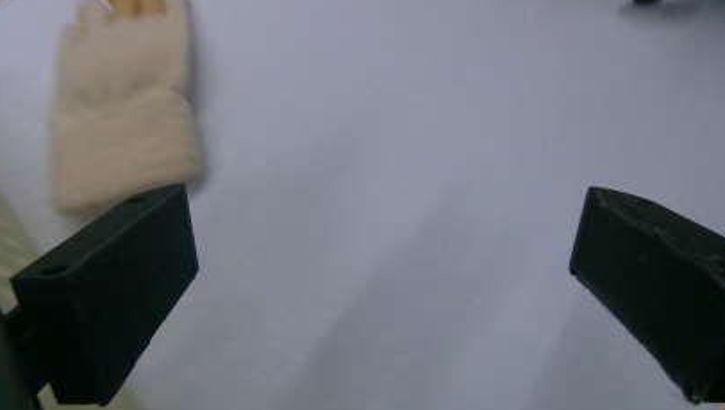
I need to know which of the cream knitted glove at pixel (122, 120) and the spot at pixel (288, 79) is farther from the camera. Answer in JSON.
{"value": "spot at pixel (288, 79)"}
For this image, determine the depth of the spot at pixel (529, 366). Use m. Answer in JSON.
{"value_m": 0.144}
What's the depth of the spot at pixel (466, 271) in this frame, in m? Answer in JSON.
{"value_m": 0.165}
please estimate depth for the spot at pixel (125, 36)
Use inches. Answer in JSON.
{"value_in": 9.0}
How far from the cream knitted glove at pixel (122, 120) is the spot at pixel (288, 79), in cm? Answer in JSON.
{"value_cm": 9.2}
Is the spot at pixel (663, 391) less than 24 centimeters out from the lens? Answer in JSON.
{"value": true}
